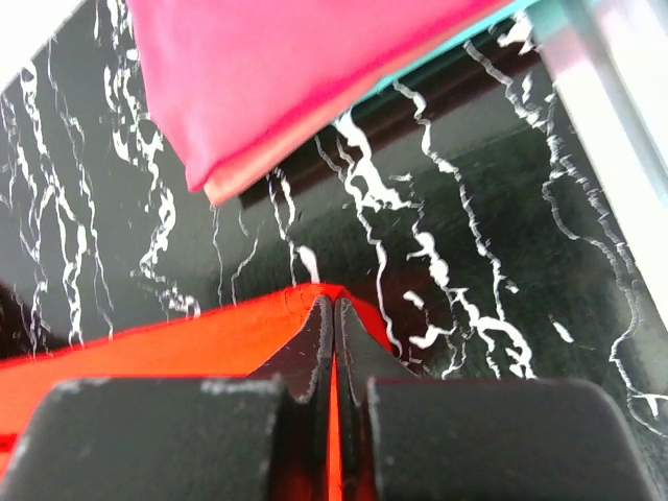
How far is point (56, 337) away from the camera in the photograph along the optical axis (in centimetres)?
36.1

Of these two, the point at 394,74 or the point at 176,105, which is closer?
the point at 394,74

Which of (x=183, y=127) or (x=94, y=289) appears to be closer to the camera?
(x=183, y=127)

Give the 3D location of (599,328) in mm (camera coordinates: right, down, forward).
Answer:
(113, 32, 175)

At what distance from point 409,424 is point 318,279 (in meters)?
0.21

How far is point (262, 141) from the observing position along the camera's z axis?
202 millimetres

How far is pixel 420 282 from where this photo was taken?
210 mm

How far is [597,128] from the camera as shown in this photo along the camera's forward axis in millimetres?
174

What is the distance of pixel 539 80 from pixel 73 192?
14.14 inches

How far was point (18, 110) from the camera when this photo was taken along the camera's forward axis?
0.39 meters

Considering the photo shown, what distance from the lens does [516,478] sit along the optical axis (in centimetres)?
2.9

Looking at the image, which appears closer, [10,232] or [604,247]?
[604,247]

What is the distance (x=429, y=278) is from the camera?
208 mm

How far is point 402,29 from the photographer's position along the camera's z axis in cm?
16.1

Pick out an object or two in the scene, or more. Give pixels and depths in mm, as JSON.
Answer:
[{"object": "red hem", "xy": [188, 350], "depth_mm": 222}]

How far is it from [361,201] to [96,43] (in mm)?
277

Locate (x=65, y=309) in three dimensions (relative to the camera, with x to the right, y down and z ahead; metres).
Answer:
(-0.240, 0.048, 0.355)

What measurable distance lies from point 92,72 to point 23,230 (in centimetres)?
16.7
